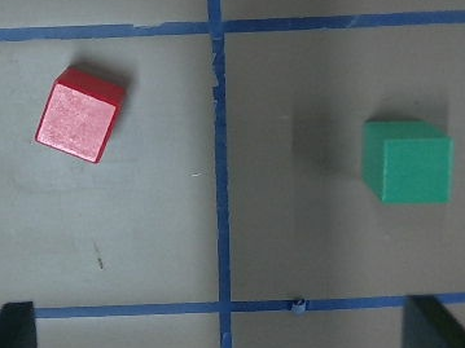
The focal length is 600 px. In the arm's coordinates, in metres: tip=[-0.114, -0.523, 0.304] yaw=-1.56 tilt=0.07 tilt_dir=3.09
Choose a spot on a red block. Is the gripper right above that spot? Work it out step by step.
Red block: at (82, 108)
Going straight down, the gripper lands at: (188, 98)
Offset right in the picture ≈ -0.075 m
Offset up in the picture ≈ 0.004 m
Picture right, in the arm's axes = (cos(yaw), sin(yaw)) = (cos(-1.56), sin(-1.56)) = (0.011, -1.000)
Picture up, in the arm's axes = (-sin(yaw), cos(yaw)) = (1.000, 0.011)
Move = offset right * picture right + offset up * picture up = -0.075 * (0.011, -1.000) + 0.004 * (1.000, 0.011) = (0.003, 0.075) m
New position = tip + move = (-0.114, -0.523) + (0.003, 0.075) = (-0.111, -0.448) m
Distance to move = sqrt(0.003^2 + 0.075^2) = 0.075 m
Lined up (within 0.02 m)? 0.075 >= 0.02, so no
